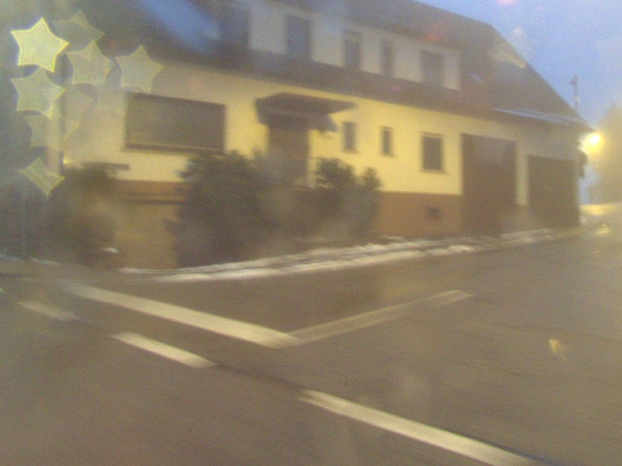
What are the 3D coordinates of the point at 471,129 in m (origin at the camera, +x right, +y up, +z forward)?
(5.98, 3.76, 22.27)

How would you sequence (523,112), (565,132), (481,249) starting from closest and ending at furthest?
1. (481,249)
2. (523,112)
3. (565,132)

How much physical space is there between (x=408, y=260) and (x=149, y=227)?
639 centimetres

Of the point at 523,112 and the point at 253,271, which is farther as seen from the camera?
the point at 523,112

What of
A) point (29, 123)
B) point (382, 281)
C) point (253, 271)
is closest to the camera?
point (382, 281)

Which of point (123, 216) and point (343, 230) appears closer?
point (123, 216)

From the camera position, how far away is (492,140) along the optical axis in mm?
22981

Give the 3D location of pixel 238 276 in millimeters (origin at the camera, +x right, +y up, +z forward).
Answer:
(-1321, -760, 11219)

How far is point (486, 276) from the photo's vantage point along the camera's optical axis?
11.0 meters

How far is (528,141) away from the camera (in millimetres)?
24283

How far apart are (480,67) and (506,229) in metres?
6.26

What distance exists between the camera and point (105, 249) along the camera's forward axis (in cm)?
1293

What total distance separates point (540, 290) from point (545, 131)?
57.4 ft

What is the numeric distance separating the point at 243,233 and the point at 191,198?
220 centimetres

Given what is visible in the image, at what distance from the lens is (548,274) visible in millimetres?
11246

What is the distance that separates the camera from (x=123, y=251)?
1273cm

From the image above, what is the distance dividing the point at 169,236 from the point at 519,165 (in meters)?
14.9

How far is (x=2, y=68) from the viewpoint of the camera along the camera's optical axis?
17.6 meters

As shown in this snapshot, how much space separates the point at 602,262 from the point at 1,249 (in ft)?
49.6

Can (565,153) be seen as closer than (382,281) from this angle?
No

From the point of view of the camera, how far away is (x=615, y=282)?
33.7ft

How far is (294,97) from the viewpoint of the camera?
621 inches

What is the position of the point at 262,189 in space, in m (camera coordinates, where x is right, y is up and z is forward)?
(-1.10, 0.99, 13.92)
